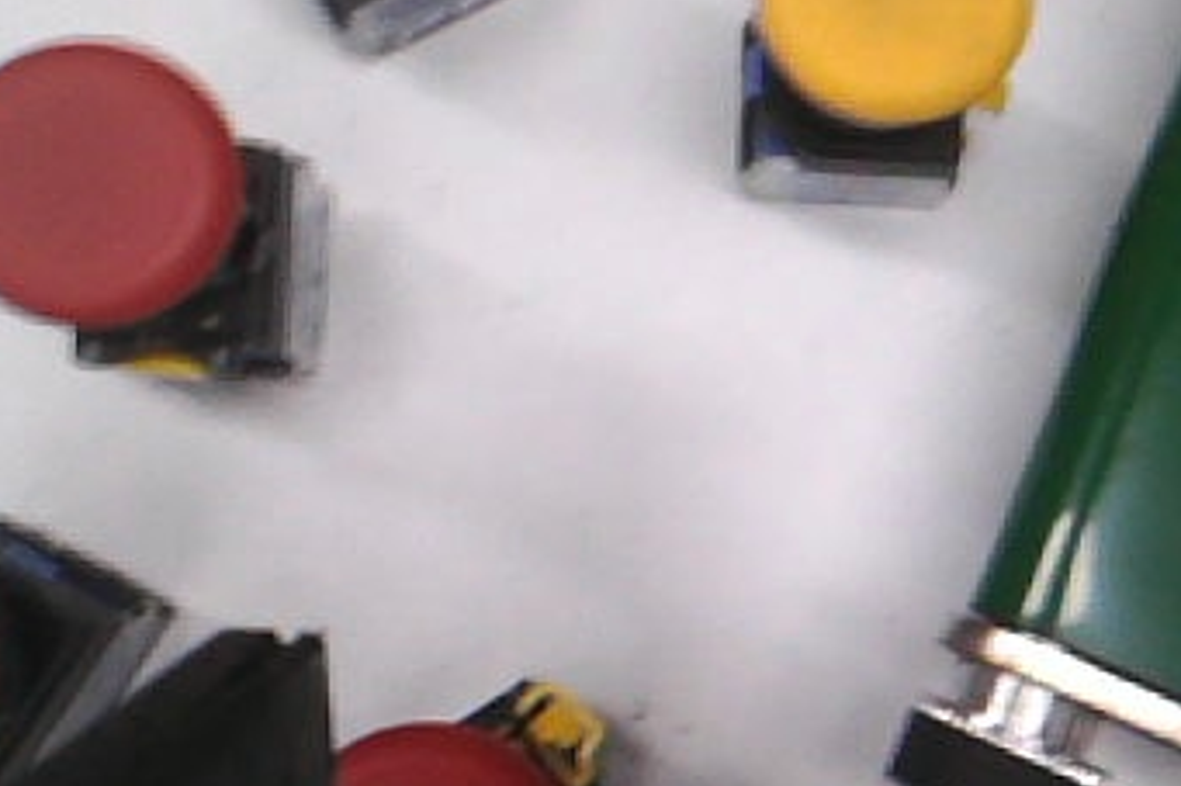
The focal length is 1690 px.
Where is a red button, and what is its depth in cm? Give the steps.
Position in the image: (88, 174)
Edges: (25, 309), (152, 55)
Span in pixels = √((152 - 25)² + (309 - 55)²) = 284 px
True span ≈ 3.6 cm
Depth = focal length · true span / span in pixels = 1690 · 3.6 / 284 = 21.4 cm
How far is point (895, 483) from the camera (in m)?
0.295
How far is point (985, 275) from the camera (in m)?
0.302
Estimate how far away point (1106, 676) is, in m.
0.221
